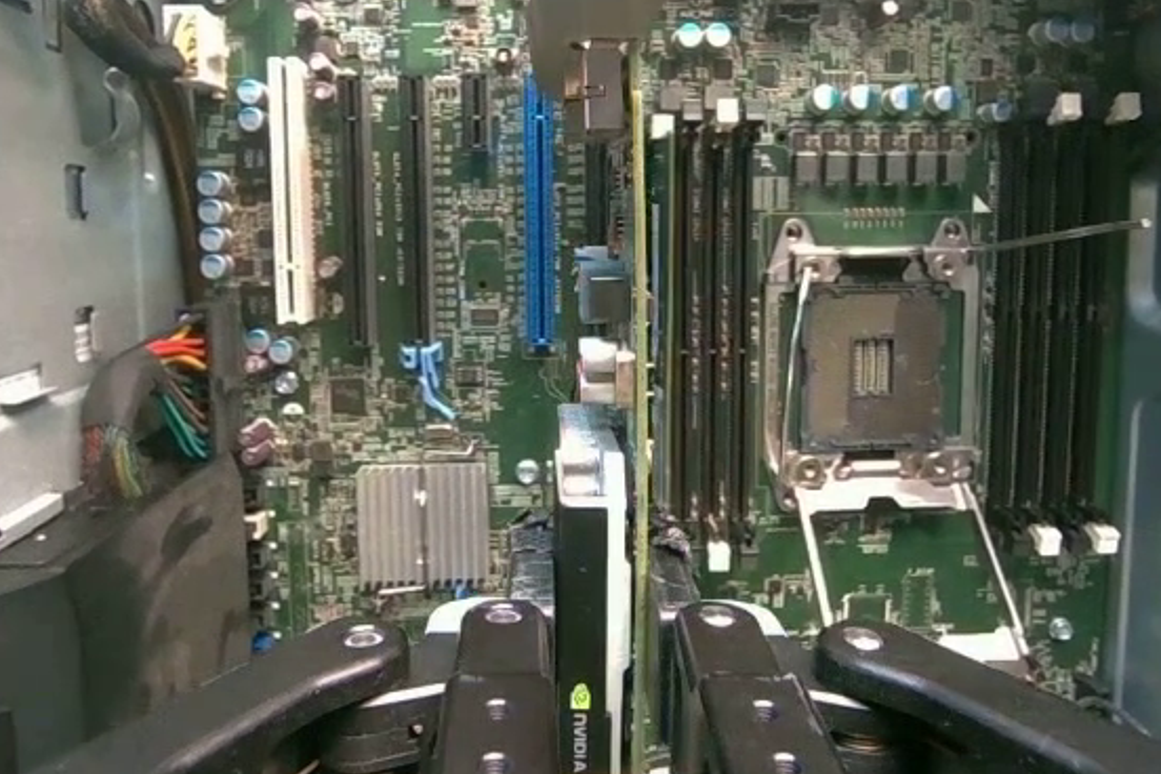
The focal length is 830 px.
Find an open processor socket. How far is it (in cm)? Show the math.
Pixel: (873, 362)
Endpoints: (771, 460), (977, 433)
Span in pixels = √((977 - 771)² + (460 - 433)²) = 208 px
Physical span ≈ 7.5 cm
Distance = focal length × physical span / span in pixels = 830 × 7.5 / 208 = 29.9 cm
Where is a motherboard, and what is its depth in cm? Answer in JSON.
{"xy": [432, 270], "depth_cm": 28.1}
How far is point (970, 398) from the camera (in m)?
0.292
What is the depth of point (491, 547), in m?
0.291
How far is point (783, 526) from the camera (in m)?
0.294
